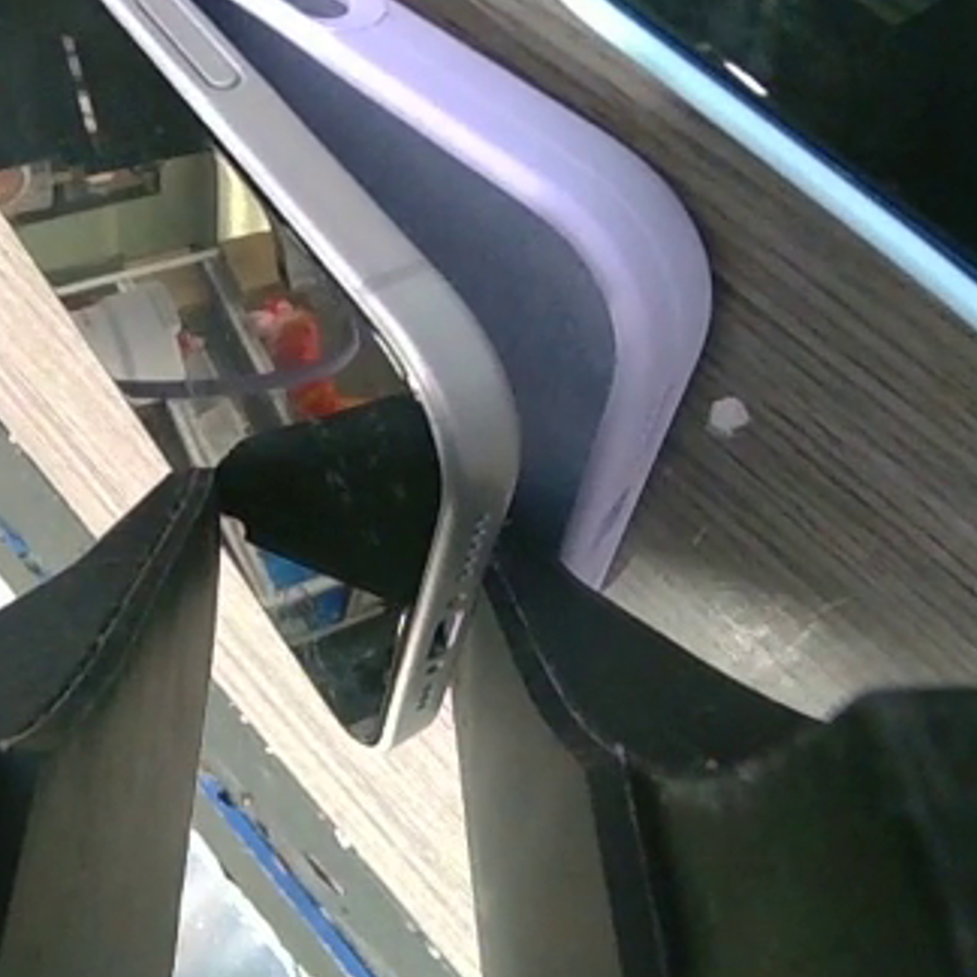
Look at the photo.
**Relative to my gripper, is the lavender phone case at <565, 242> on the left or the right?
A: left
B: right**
B

